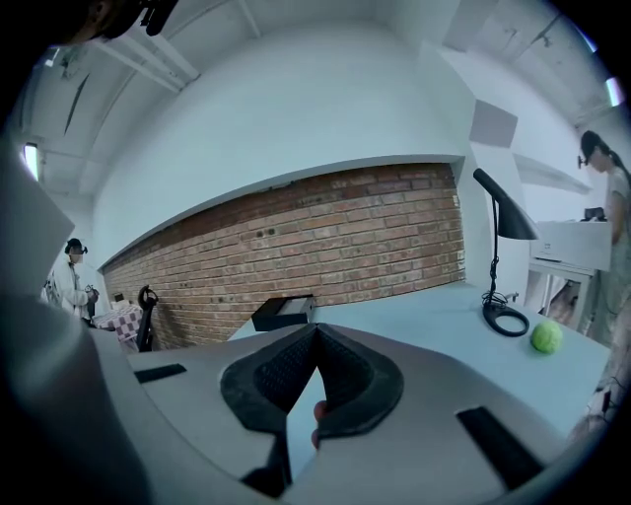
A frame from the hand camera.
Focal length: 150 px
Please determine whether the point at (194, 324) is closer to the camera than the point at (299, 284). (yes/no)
No
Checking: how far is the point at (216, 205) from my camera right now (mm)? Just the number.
803
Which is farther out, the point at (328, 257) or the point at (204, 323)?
point at (204, 323)
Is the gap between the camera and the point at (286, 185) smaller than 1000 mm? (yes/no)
Yes
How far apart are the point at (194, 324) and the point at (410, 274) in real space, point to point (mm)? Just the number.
1558
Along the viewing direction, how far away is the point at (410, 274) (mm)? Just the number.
707
